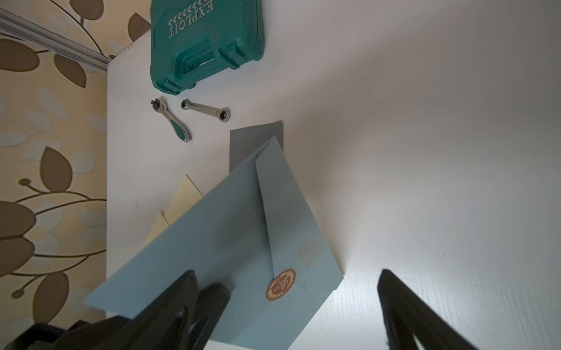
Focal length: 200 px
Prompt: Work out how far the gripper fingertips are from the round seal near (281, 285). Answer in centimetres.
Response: 9.1 cm

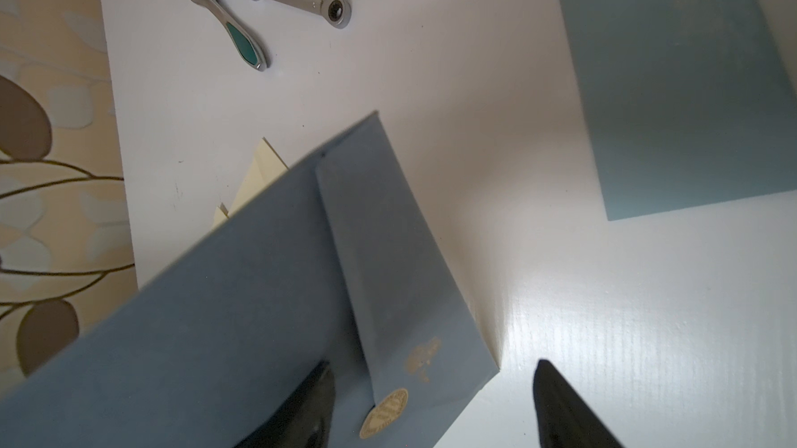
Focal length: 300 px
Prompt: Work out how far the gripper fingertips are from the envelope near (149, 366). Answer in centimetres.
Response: 7.0 cm

